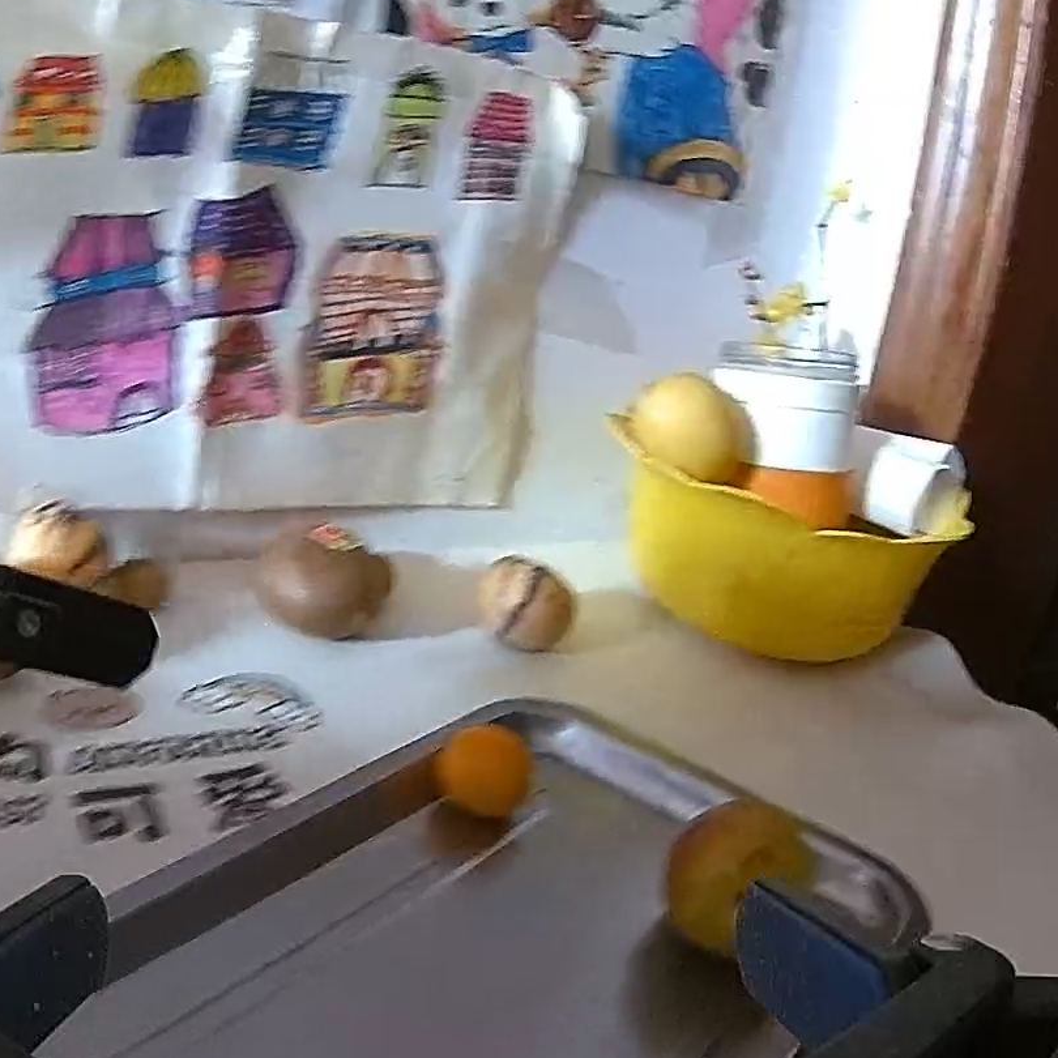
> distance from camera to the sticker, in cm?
About 46.0 centimetres from the camera.
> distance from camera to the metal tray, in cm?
About 29.8 centimetres from the camera.
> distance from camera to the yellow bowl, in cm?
About 45.3 centimetres from the camera.
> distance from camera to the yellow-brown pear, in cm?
About 28.6 centimetres from the camera.
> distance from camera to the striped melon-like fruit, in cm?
About 46.2 centimetres from the camera.
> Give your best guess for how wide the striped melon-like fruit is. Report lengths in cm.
roughly 4.9 centimetres
